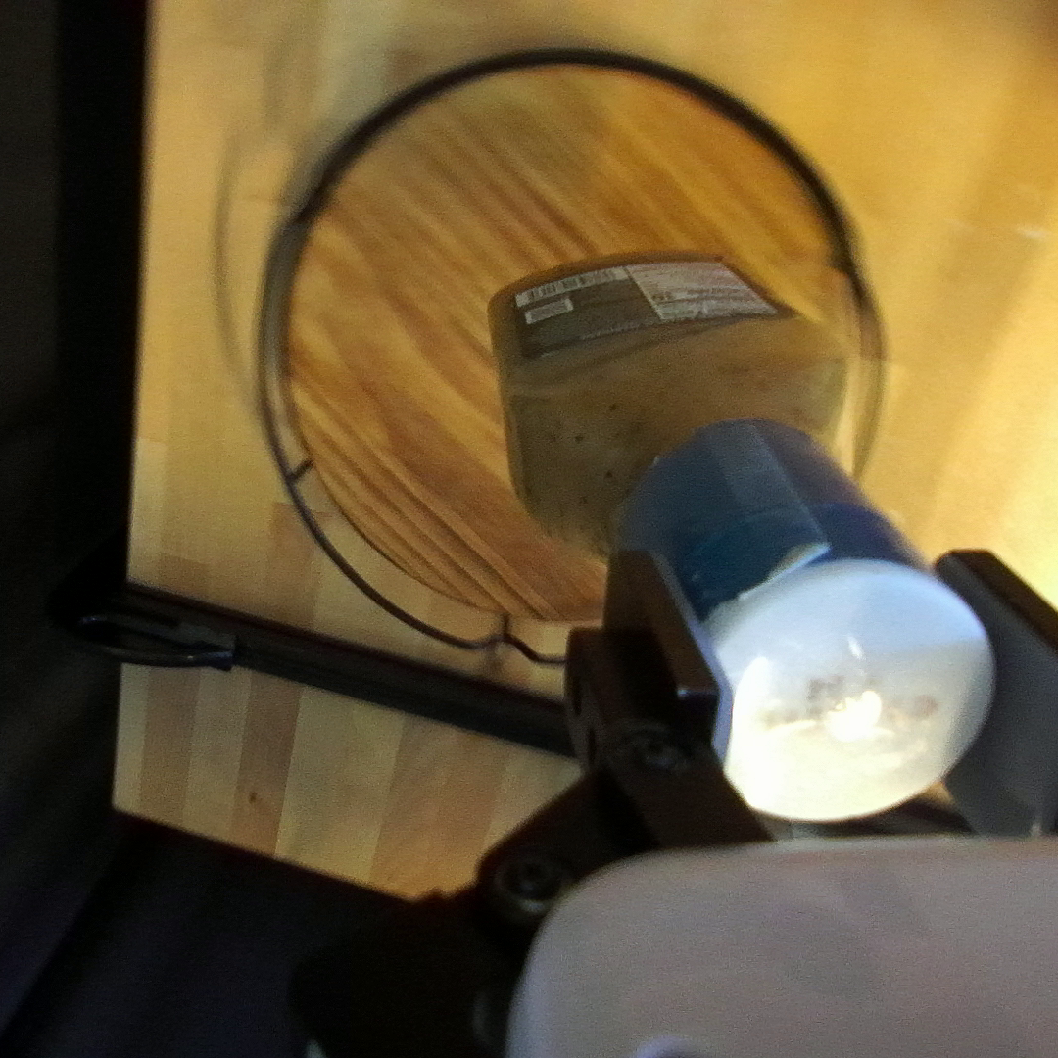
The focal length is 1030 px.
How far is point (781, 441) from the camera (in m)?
0.162
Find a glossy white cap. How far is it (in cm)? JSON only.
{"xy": [850, 686], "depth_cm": 13.6}
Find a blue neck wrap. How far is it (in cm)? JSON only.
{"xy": [746, 513], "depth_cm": 14.5}
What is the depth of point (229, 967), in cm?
90.1
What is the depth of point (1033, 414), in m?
0.410
